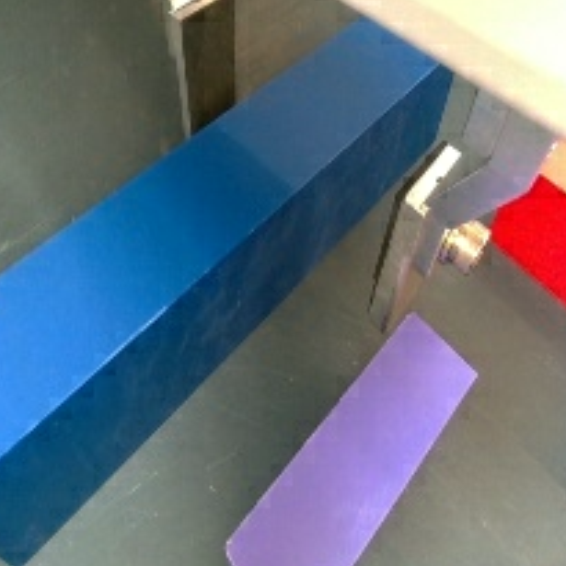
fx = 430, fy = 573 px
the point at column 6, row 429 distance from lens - 9 cm.
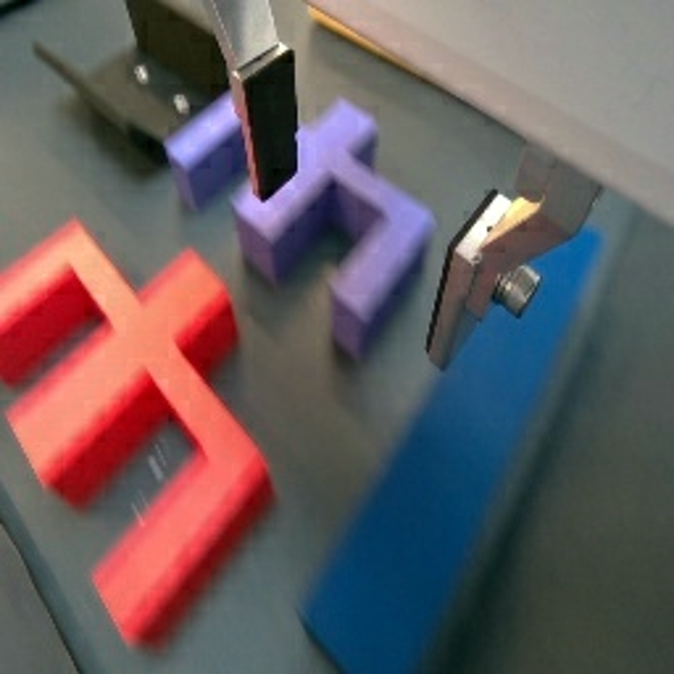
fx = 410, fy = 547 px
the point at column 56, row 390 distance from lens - 18 cm.
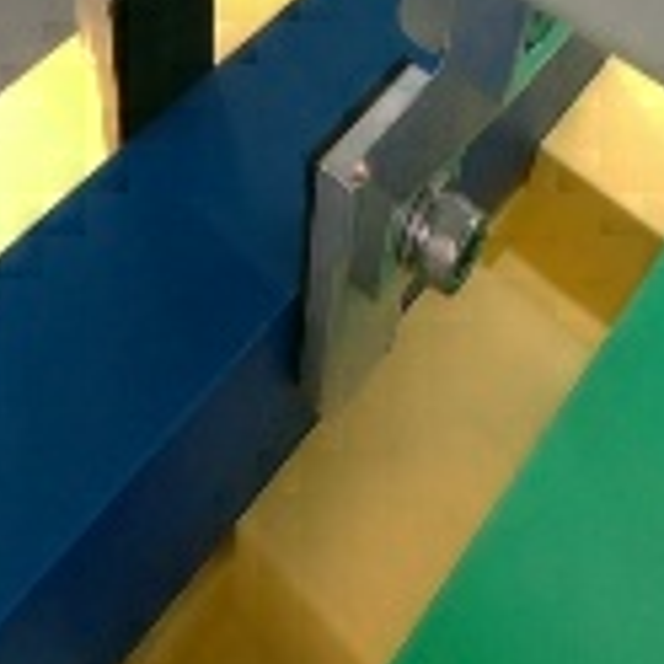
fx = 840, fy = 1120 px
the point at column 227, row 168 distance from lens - 14 cm.
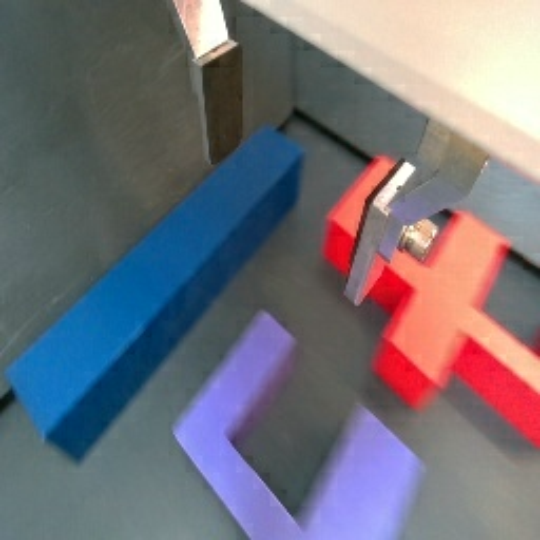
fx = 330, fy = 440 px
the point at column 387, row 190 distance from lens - 11 cm.
